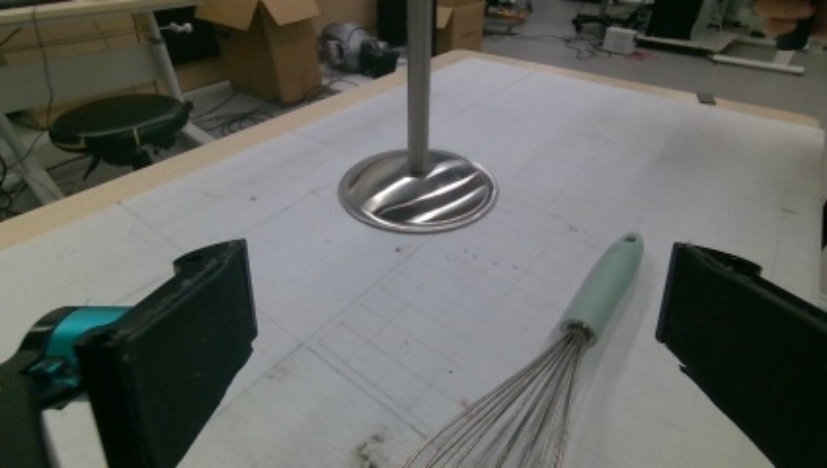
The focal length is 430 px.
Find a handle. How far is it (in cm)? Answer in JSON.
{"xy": [609, 277], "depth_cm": 27.3}
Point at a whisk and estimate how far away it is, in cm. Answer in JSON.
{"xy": [510, 429], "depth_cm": 21.7}
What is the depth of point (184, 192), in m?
0.40
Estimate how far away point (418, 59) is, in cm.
32.7
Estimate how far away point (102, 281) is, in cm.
30.4
